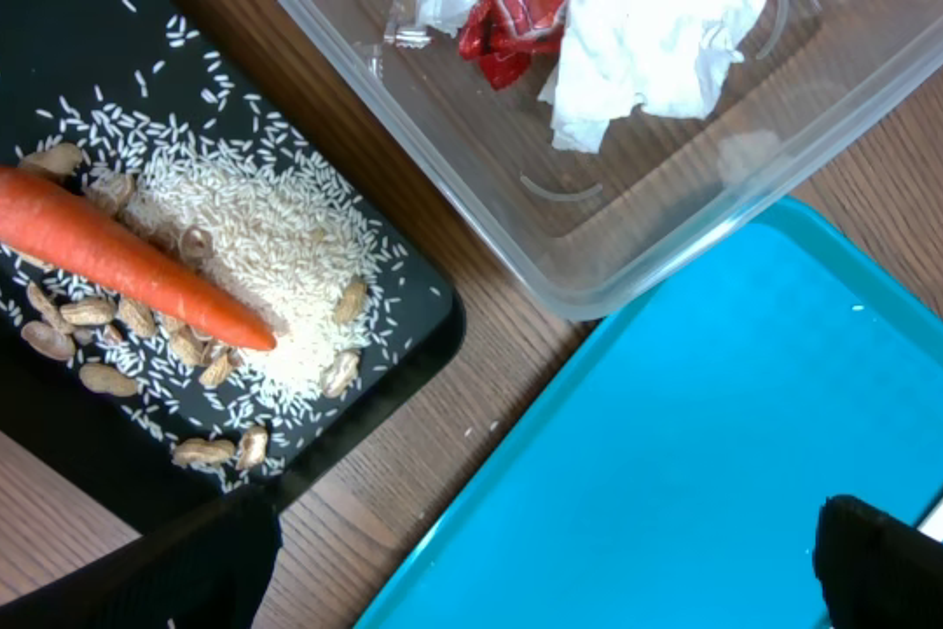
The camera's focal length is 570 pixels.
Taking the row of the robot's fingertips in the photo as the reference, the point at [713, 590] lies below it.
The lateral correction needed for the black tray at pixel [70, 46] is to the left.
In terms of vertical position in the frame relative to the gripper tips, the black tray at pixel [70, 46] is further up.
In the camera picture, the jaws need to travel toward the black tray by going up.
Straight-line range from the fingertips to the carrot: 25.1 cm.
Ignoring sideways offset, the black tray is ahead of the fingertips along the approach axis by 19.2 cm.
